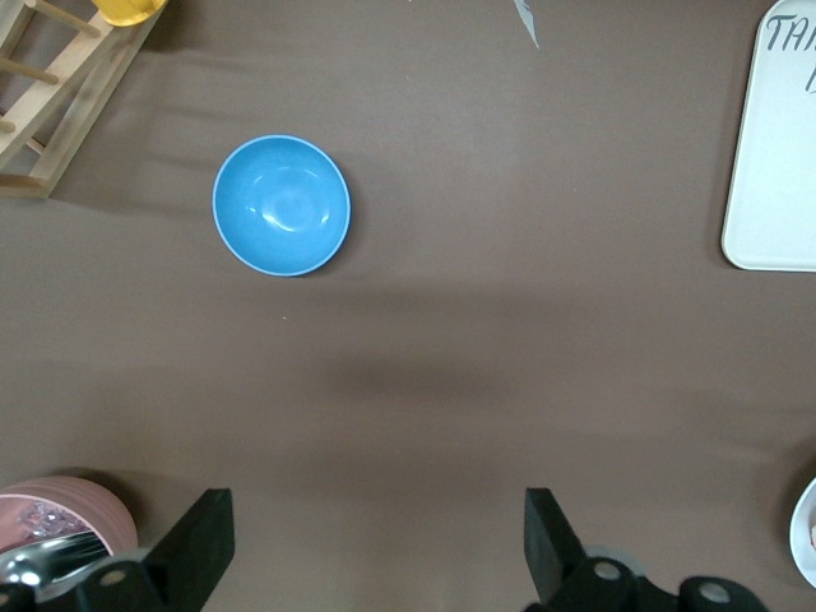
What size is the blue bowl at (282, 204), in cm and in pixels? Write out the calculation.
Actual size ~ 13.7 cm
Edge pixels: (281, 135), (281, 274)
Size in the image = 274 - 135 = 139 px
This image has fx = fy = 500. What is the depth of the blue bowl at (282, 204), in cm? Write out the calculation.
Depth = focal length * actual size / size in the image = 500 * 13.7 / 139 = 49.3 cm
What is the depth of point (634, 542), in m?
0.611
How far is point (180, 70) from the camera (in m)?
0.507
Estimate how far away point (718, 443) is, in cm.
58.0
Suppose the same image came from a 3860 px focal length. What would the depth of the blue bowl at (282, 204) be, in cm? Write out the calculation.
Depth = focal length * actual size / size in the image = 3860 * 13.7 / 139 = 380.4 cm
